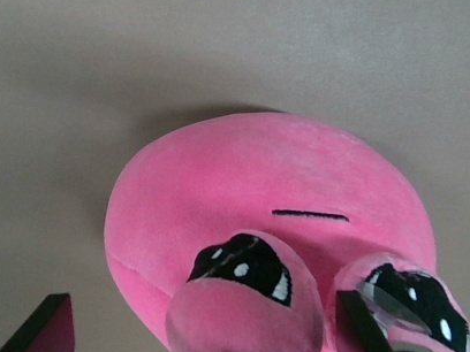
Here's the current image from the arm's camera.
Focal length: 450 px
Someone behind the camera has a finger on the bulging black eye at x=414, y=299. Should I tell them to slide it right or left to reach the toy at x=267, y=192?
Left
In a y-up frame laid over the photo, is the y component of the offset vector from the toy at x=267, y=192 toward the bulging black eye at x=414, y=299 negative or positive?
Negative
If the arm adds an item to the right end of the row formed by the bulging black eye at x=414, y=299 and the toy at x=267, y=192, which one does it go next to, the bulging black eye at x=414, y=299 or the toy at x=267, y=192?
The bulging black eye
